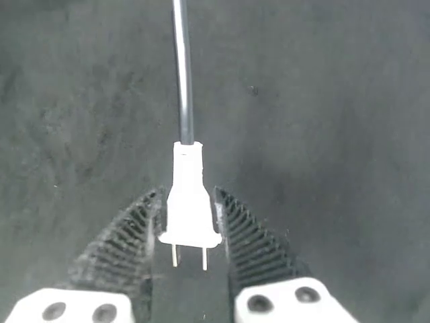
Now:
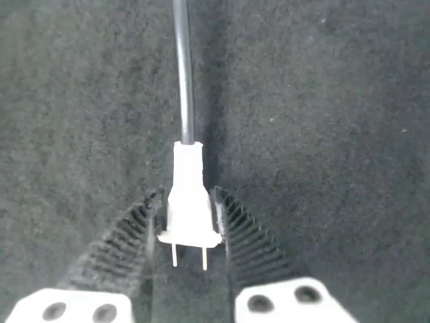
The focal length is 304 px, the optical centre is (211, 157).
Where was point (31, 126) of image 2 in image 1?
[40, 88]
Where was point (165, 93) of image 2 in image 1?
[144, 96]
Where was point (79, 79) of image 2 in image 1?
[87, 68]
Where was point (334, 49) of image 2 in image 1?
[255, 103]
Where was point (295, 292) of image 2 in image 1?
on the gripper
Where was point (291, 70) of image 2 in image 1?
[227, 108]
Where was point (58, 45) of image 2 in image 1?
[79, 40]
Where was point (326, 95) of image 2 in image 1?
[244, 130]
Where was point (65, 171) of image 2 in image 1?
[55, 127]
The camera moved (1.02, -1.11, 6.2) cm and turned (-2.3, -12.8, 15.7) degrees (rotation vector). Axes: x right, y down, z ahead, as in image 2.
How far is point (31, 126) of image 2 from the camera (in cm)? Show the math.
Match in image 1: (40, 88)
Lens distortion: small
Without the rotation = (40, 88) rotated by (2.3, 12.8, -15.7) degrees = (107, 118)
Disparity in x = 107 - 31 = 76 px
Pixels from centre = 107 - 211 = -104 px
Depth = (focal length · move right - pixels from centre · move ahead) / disparity = (304 · 1.02 - (-104) · 6.2) / 76 = (310.08 - (-644.8)) / 76 = 954.88 / 76 = 12.6 cm
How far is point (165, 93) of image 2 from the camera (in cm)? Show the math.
Match in image 1: (144, 96)
Lens distortion: small
Without the rotation = (144, 96) rotated by (2.3, 12.8, -15.7) degrees = (197, 96)
Disparity in x = 197 - 165 = 32 px
Pixels from centre = 197 - 211 = -14 px
Depth = (focal length · move right - pixels from centre · move ahead) / disparity = (304 · 1.02 - (-14) · 6.2) / 32 = (310.08 - (-86.8)) / 32 = 396.88 / 32 = 12.4 cm
